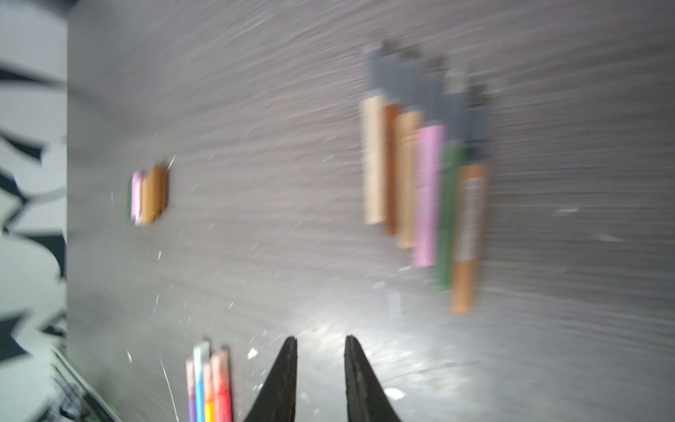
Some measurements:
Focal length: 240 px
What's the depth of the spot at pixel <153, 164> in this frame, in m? about 0.356m
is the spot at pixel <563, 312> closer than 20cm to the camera yes
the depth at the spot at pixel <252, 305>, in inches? about 9.5in
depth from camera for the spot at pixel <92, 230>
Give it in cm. about 49.4cm
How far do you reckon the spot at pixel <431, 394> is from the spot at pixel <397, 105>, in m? about 0.179m
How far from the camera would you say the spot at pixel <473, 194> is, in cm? about 13.5cm
